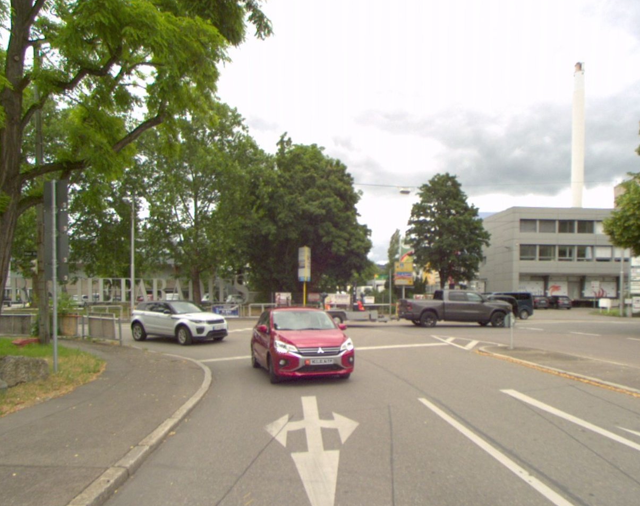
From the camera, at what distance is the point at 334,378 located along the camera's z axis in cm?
938

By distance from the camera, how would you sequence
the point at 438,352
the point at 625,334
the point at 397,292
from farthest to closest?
1. the point at 397,292
2. the point at 625,334
3. the point at 438,352

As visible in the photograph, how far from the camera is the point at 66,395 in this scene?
8421mm

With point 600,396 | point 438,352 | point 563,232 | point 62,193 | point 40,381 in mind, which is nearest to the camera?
point 600,396

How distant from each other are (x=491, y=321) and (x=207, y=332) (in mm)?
14476

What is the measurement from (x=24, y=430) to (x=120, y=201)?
35.3 meters

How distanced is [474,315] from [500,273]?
42.4m

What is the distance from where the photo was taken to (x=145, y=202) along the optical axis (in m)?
39.7

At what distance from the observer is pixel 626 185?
23679 millimetres

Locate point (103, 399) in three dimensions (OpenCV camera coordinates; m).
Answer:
(-3.70, 2.55, 8.18)

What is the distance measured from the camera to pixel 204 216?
35.9 meters

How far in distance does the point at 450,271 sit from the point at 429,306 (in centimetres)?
1829

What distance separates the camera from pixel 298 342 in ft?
30.0

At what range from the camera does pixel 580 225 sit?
209ft

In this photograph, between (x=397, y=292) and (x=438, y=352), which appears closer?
(x=438, y=352)

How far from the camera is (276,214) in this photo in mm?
38053

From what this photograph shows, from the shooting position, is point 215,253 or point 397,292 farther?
point 397,292

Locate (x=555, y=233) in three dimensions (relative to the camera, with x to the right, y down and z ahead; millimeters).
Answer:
(29301, -2188, 59770)

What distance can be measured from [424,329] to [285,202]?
1575cm

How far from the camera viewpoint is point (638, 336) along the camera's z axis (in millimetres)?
21822

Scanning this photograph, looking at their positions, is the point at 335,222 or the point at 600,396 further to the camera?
the point at 335,222

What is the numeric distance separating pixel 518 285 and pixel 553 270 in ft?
15.9

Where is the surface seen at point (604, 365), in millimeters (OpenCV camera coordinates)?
(7432, 2933, 12108)
